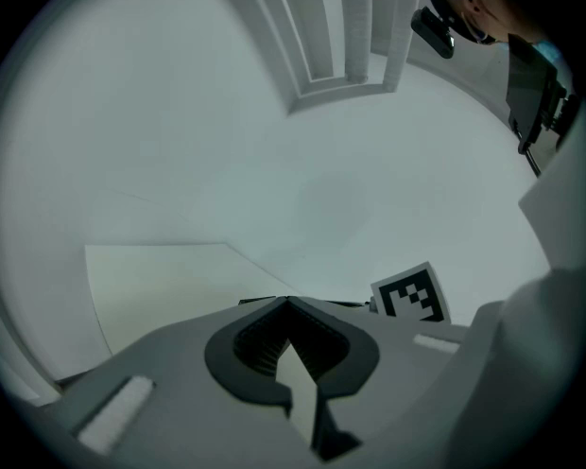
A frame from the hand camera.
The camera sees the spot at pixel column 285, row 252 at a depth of 661 millimeters.
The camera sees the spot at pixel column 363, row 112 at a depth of 582 millimeters.
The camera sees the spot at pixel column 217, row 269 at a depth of 484 millimeters.
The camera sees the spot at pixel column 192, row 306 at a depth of 276 millimeters.
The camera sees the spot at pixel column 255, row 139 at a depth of 592 millimeters.
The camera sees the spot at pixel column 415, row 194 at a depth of 515 millimeters.
